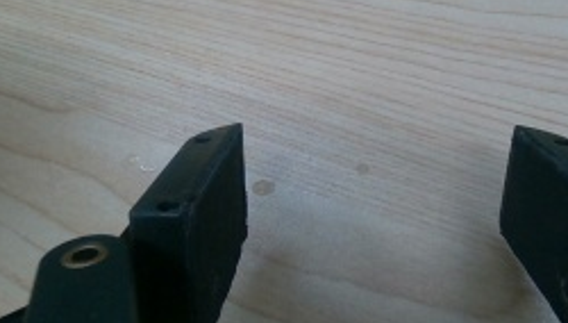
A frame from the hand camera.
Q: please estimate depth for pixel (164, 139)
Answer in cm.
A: 14
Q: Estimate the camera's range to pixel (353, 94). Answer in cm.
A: 14
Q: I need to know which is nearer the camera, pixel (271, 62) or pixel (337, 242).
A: pixel (337, 242)
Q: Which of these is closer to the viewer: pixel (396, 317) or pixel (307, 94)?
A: pixel (396, 317)
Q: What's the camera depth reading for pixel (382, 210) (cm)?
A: 12
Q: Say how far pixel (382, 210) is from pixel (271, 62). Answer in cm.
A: 6
